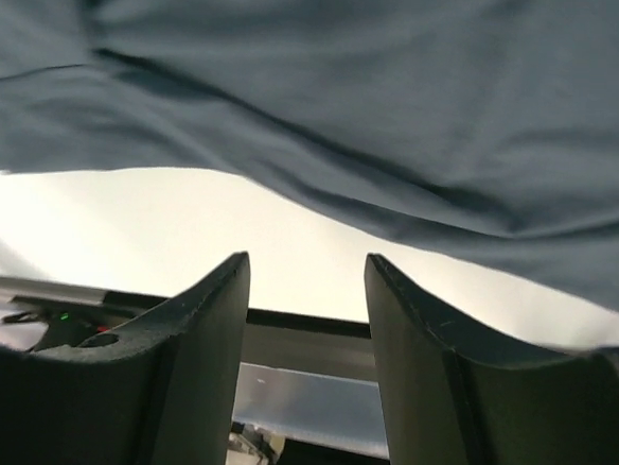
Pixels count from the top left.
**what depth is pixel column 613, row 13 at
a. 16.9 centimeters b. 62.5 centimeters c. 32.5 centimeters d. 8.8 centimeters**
a.

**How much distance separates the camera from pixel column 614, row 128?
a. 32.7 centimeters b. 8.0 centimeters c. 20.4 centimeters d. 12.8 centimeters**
c.

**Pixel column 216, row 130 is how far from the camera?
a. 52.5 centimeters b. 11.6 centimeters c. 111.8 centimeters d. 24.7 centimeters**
d.

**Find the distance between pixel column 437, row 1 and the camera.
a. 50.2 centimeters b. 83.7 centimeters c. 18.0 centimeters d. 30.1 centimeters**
c.

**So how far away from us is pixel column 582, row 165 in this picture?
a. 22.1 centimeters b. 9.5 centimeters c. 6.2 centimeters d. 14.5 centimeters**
a.

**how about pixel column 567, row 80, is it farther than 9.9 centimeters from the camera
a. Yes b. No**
a.

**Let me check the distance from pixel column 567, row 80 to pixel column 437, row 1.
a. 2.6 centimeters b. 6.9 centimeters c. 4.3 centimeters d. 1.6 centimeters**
b.

